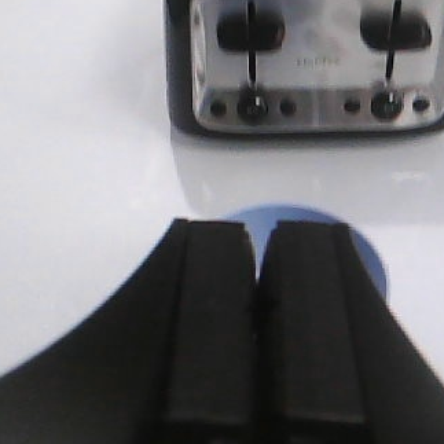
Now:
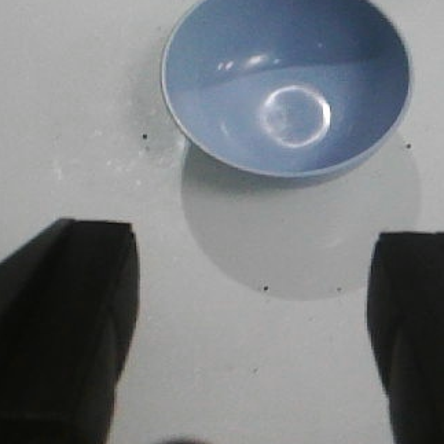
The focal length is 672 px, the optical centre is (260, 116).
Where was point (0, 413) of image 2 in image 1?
on the gripper
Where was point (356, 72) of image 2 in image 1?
hidden
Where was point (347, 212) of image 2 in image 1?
hidden
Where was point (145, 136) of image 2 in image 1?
hidden
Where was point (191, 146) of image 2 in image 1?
hidden
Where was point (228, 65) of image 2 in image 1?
hidden
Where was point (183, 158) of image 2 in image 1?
hidden
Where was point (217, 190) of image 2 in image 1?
hidden
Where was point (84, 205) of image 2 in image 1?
hidden
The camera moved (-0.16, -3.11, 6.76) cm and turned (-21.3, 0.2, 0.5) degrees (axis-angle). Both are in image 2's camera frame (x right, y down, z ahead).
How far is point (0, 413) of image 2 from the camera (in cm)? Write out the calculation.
Same point in image 1: it moves with the camera, so can't triangulate
Depth by eye ≈ 7.7 cm
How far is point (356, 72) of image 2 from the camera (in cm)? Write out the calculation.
Same point in image 1: hidden, so can't triangulate
Depth by eye ≈ 41.0 cm
